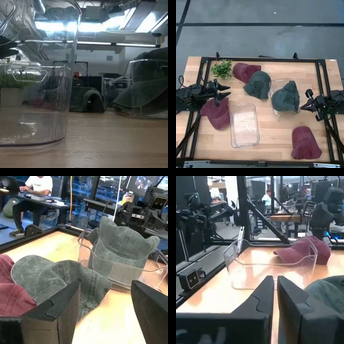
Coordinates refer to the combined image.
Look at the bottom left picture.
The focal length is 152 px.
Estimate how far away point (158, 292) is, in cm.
8.5
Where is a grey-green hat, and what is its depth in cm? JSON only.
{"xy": [60, 281], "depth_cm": 27.6}
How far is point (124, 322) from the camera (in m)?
0.317
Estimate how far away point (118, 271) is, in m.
0.400
